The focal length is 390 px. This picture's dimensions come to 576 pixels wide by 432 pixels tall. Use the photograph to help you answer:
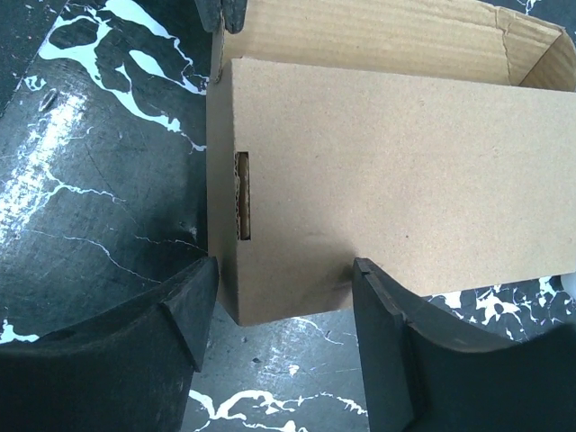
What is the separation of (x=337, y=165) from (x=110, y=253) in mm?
103

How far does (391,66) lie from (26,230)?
178mm

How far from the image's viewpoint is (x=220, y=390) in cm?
19.0

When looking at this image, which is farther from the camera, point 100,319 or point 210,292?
point 210,292

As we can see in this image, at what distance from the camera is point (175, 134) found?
173 millimetres

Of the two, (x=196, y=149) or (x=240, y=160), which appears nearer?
(x=240, y=160)

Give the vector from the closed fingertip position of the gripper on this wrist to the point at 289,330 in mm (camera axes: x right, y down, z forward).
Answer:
(3, 40, 50)

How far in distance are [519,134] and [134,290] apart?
0.603 feet

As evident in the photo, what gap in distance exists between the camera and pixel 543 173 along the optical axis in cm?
17.7

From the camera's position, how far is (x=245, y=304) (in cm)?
13.5

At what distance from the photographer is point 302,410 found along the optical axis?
20.7 cm

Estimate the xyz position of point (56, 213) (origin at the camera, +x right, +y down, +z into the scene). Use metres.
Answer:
(-0.093, -0.001, 0.160)

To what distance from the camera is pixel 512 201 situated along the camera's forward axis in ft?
0.567

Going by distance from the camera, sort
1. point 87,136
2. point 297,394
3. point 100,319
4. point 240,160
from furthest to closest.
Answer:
point 297,394
point 87,136
point 240,160
point 100,319

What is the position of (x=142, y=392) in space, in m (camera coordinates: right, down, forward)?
(-0.029, 0.036, 0.079)

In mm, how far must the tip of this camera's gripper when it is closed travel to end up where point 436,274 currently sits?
67

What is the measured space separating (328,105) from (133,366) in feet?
0.333

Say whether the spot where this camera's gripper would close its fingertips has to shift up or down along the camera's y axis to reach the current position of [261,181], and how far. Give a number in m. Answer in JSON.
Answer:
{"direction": "up", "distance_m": 0.031}

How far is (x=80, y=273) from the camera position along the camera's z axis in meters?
0.165

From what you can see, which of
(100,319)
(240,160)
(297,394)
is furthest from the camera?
(297,394)

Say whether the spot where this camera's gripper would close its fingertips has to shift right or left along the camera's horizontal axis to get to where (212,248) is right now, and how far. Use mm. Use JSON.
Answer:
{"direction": "left", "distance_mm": 28}

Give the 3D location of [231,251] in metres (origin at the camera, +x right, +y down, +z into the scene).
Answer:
(-0.020, 0.012, 0.137)

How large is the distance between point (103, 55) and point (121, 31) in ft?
0.040

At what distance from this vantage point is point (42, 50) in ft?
0.503

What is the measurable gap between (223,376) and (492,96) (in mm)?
177

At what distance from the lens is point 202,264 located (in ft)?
0.437

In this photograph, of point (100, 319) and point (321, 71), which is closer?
point (100, 319)
